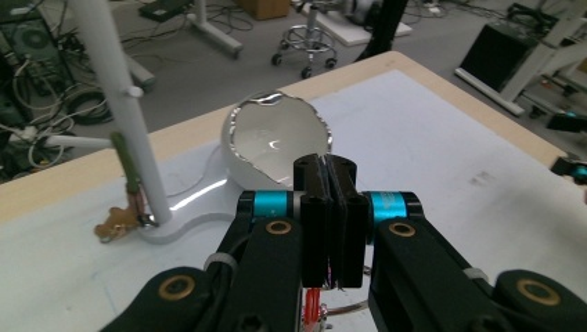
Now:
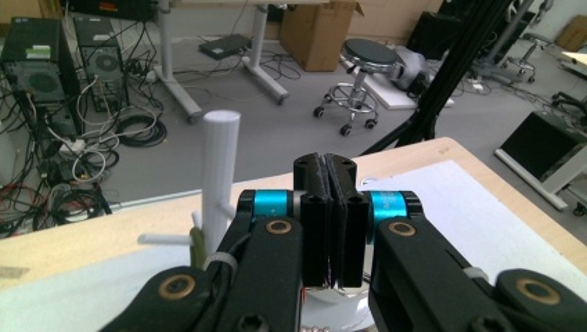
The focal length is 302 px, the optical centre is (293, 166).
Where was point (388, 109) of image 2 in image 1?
[346, 46]
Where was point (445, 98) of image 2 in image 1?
[396, 22]
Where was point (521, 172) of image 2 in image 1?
[480, 86]
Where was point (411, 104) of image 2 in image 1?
[369, 37]
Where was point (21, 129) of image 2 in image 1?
out of view
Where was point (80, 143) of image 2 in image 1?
[31, 129]
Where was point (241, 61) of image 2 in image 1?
[187, 20]
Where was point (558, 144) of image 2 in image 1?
[511, 53]
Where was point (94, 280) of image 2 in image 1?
[47, 220]
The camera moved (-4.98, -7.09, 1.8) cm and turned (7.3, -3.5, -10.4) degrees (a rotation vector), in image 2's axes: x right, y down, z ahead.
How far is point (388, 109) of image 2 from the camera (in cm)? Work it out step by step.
Match in image 1: (346, 46)
Lens distortion: small
Without the rotation = (346, 46) rotated by (-7.3, 3.5, 10.4) degrees = (380, 100)
Shift in y = 100 - 109 = -9 px, too small to triangulate
Estimated depth: about 213.8 cm
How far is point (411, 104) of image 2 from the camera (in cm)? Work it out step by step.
Match in image 1: (369, 37)
Lens distortion: small
Without the rotation = (369, 37) rotated by (-7.3, 3.5, 10.4) degrees = (404, 95)
Shift in y = 95 - 104 = -9 px, too small to triangulate
Estimated depth: about 220.1 cm
